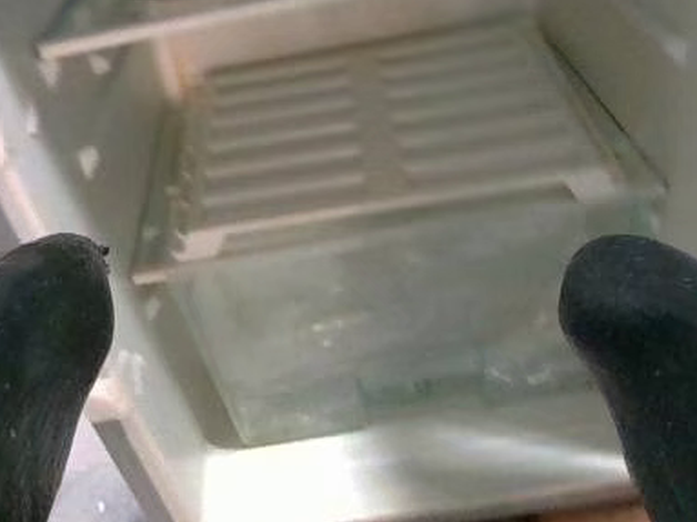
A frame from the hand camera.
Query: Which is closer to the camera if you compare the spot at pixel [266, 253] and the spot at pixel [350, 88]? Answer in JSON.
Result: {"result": "spot at pixel [266, 253]"}
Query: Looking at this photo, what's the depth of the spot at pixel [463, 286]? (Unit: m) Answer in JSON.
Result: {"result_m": 0.579}
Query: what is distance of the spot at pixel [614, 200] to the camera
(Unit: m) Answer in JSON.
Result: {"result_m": 0.516}
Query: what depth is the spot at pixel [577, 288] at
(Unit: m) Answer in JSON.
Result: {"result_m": 0.102}
